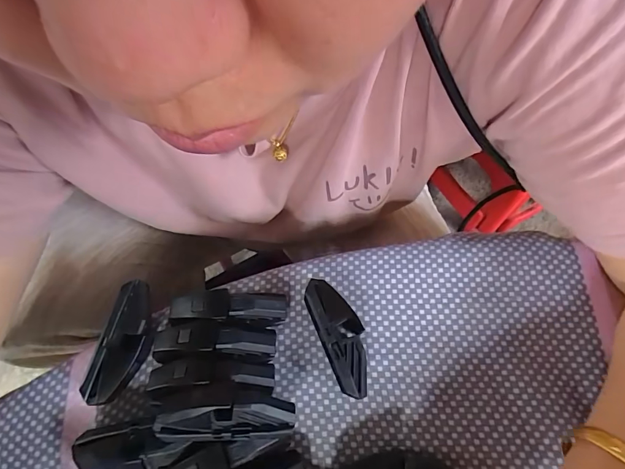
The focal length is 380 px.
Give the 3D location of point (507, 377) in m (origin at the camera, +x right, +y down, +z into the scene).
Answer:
(0.117, 0.086, 0.229)

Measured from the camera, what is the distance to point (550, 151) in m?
0.194

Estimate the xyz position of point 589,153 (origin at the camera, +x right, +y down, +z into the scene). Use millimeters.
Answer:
(134, -39, 184)

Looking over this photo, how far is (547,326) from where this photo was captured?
0.239 m

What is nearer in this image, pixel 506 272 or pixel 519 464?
pixel 519 464

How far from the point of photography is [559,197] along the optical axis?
8.34 inches

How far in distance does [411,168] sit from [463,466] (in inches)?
7.51

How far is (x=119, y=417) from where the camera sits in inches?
9.03

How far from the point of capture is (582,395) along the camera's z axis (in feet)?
0.736

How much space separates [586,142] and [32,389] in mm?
336

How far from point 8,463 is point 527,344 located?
315 mm

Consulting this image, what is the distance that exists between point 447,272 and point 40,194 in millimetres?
260

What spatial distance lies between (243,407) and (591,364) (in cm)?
20.7

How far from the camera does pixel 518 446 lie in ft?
0.708

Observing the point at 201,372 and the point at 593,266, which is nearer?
the point at 201,372

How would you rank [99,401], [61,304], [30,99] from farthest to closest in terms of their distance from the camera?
[61,304] > [99,401] > [30,99]

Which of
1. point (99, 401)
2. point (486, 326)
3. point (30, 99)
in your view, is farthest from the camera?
point (486, 326)

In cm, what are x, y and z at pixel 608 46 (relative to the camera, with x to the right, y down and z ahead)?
(12.4, -7.9, 16.0)

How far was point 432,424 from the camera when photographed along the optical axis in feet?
0.728

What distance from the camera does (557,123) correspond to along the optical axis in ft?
0.599

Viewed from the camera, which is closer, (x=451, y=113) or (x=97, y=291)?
(x=451, y=113)

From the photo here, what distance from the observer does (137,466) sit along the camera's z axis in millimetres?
198

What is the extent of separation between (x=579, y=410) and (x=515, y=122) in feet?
0.554
